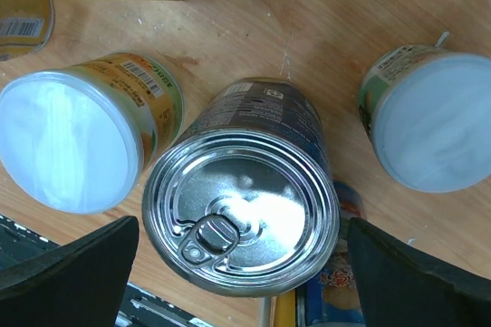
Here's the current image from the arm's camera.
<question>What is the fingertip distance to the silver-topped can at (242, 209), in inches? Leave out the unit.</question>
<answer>0.3</answer>
